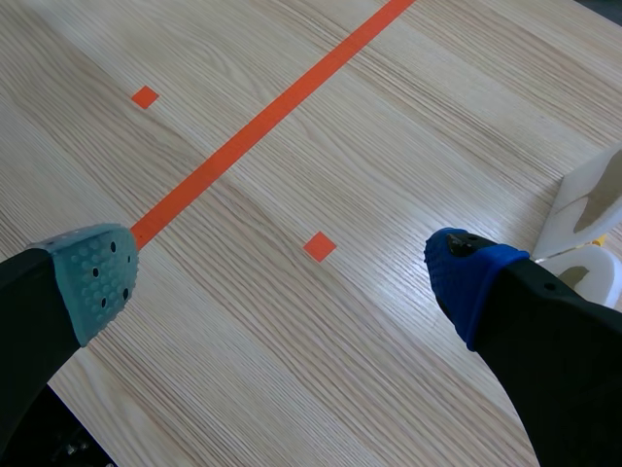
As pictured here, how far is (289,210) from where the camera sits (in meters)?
0.322

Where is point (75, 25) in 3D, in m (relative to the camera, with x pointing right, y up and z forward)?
(-0.243, 0.207, 0.377)

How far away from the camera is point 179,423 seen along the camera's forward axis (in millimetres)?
266

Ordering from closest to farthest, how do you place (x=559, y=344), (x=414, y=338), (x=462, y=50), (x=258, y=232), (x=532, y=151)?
(x=559, y=344) < (x=414, y=338) < (x=258, y=232) < (x=532, y=151) < (x=462, y=50)

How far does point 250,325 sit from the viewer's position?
290mm

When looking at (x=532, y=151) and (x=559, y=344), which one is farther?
(x=532, y=151)

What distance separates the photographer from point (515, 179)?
340 mm

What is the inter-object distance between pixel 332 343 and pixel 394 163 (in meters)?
0.165

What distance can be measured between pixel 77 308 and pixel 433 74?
37.7 centimetres

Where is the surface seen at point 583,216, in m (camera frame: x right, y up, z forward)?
(0.192, 0.011, 0.270)

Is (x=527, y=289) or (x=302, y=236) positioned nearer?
(x=527, y=289)

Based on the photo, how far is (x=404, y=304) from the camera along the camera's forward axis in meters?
0.300

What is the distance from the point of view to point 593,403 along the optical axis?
2.47 inches

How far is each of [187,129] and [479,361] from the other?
1.026ft

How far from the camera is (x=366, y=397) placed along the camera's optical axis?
0.907 feet

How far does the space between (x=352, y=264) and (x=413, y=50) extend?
0.234m

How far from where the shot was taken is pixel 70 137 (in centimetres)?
33.6

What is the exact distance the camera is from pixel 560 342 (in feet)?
0.228

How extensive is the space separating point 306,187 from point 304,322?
0.374ft

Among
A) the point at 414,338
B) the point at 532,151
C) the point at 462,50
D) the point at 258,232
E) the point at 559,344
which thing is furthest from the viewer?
the point at 462,50

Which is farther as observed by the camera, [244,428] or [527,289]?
[244,428]

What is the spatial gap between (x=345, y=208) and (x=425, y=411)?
16.7 cm

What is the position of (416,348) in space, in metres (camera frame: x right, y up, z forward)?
(0.076, -0.089, 0.289)
